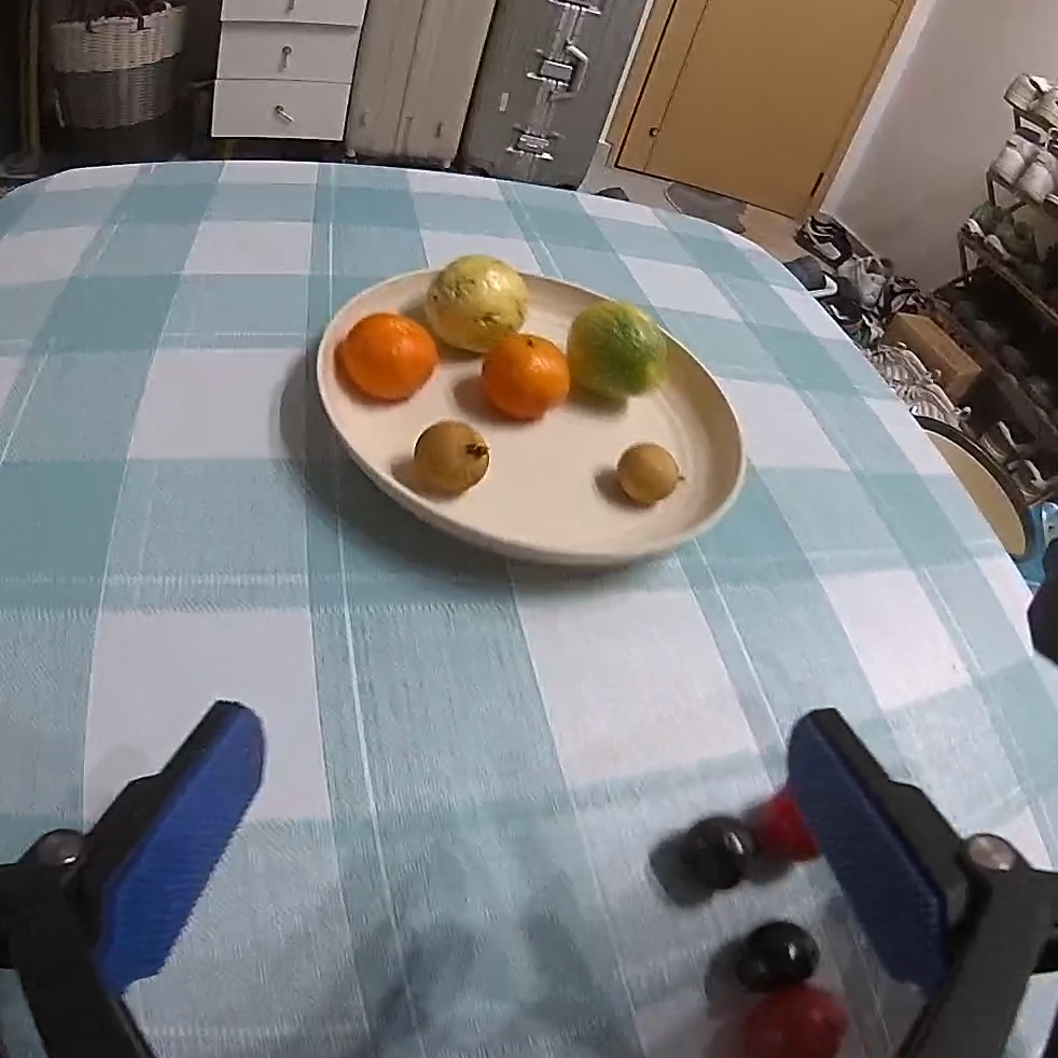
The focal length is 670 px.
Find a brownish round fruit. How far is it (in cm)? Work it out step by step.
Location: (449, 461)
Edge pixels: (414, 458), (488, 458)
Size in pixels = 488 - 414 = 74 px
Actual size ~ 2.8 cm
Depth = focal length * actual size / size in pixels = 670 * 2.8 / 74 = 25.4 cm
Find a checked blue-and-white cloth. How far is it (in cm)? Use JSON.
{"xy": [85, 510], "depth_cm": 21.5}
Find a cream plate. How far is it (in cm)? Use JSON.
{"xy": [545, 500], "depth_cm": 27.6}
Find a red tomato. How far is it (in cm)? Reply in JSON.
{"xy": [791, 1034], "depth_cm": 13.5}
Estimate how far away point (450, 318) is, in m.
0.300
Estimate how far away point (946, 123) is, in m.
1.650
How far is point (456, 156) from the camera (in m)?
1.528
